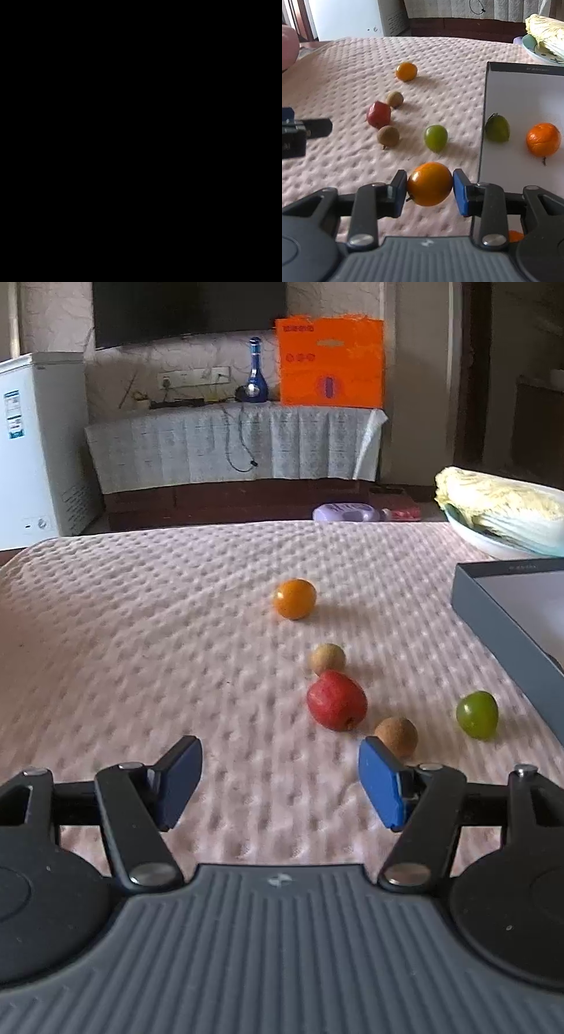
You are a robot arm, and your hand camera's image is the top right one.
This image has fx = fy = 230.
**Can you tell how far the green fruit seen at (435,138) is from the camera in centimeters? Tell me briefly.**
About 25 centimeters.

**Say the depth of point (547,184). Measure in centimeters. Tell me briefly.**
Roughly 20 centimeters from the viewpoint.

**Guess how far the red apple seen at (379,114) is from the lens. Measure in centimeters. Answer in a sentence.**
It's roughly 29 centimeters from the lens.

